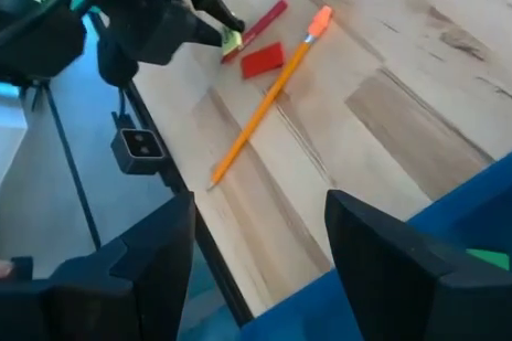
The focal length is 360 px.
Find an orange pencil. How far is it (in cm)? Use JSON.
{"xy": [318, 27], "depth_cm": 29.4}
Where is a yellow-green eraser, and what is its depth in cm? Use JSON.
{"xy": [232, 40], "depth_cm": 35.4}
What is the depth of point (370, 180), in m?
0.261
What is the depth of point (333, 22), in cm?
29.0
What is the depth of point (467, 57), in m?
0.227
